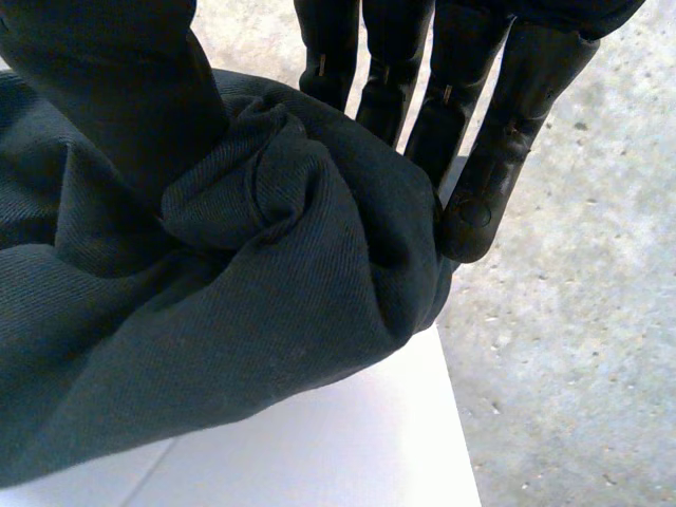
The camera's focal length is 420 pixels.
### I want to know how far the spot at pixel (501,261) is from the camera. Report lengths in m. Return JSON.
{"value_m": 0.476}

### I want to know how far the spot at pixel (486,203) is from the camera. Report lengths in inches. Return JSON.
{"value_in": 4.6}

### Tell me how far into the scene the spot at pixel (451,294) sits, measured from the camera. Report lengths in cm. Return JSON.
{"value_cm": 49.1}

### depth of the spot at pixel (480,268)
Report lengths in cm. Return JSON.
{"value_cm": 48.1}

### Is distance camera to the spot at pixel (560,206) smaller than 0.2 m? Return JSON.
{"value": false}

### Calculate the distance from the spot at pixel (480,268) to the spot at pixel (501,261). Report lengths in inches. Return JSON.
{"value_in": 1.0}

